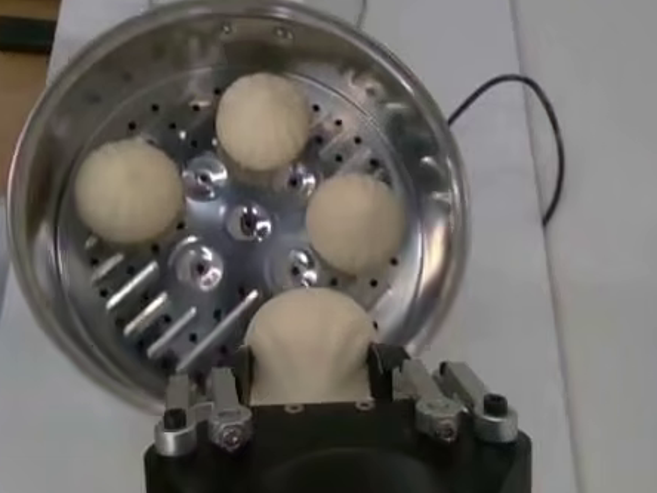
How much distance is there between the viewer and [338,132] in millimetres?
410

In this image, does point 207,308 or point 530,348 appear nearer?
point 207,308

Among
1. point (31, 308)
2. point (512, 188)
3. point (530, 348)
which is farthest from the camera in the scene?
point (512, 188)

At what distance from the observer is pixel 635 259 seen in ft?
2.027

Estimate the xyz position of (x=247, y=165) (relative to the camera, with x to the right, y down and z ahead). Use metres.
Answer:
(-0.062, -0.062, 0.371)

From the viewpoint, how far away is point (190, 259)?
360 millimetres

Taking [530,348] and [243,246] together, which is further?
[530,348]

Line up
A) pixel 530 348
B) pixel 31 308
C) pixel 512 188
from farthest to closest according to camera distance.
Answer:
pixel 512 188 > pixel 530 348 > pixel 31 308

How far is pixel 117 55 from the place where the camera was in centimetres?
33.5

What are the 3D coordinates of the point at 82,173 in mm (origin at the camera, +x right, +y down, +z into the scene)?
(-176, -52, 333)

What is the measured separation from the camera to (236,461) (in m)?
0.135

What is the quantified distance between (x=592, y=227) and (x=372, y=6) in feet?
1.286

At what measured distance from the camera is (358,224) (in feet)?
1.151

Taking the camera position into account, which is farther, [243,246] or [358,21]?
[358,21]

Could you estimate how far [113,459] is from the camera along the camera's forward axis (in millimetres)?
440

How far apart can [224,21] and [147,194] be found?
0.477ft

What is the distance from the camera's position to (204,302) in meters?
0.354

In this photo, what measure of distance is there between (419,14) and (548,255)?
0.353 m

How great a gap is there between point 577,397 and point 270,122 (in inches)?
17.47

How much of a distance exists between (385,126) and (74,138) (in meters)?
0.238

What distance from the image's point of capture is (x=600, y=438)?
0.534 m

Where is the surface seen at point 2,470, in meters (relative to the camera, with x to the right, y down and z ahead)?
(-0.297, 0.203, 0.415)

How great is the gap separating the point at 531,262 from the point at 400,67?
33.2 cm
